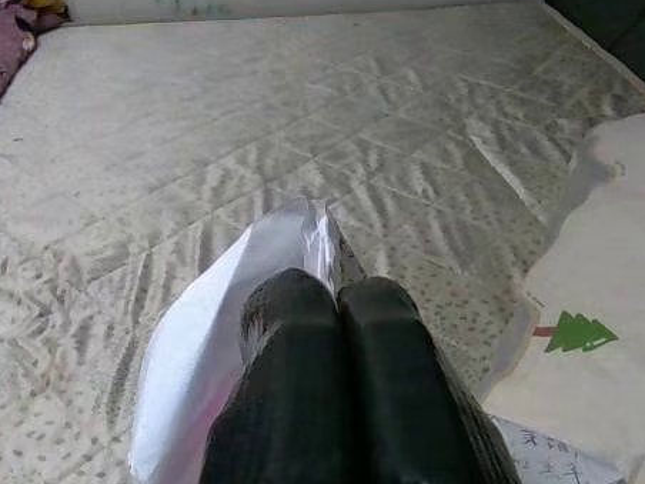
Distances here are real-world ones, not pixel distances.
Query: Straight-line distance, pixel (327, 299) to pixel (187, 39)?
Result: ~1210 mm
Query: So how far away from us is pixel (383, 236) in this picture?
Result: ~705 mm
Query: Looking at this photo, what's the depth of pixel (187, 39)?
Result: ~1194 mm
